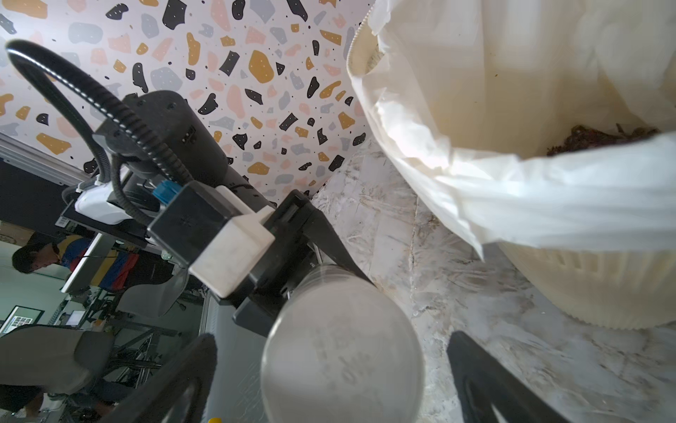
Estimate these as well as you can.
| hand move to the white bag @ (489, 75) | Right by 163 millimeters / up by 95 millimeters / forward by 221 millimeters |
